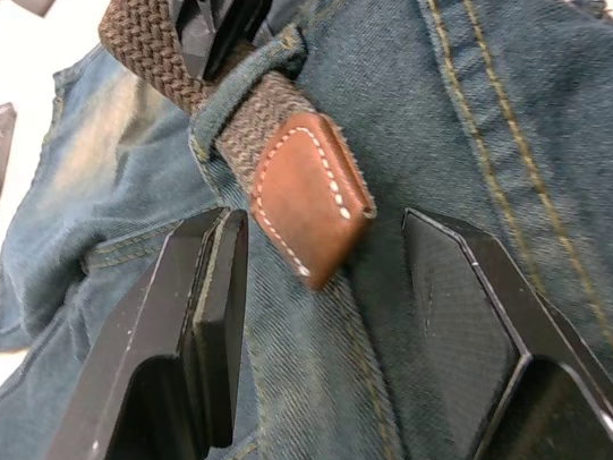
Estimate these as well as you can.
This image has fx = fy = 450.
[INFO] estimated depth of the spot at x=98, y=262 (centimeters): 20.6
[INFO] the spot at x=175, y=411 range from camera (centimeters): 5.8
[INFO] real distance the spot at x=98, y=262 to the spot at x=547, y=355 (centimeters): 19.7
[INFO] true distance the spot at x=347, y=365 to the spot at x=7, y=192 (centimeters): 48.1
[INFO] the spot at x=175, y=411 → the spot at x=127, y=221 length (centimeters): 16.2
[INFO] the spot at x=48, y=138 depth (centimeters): 39.4
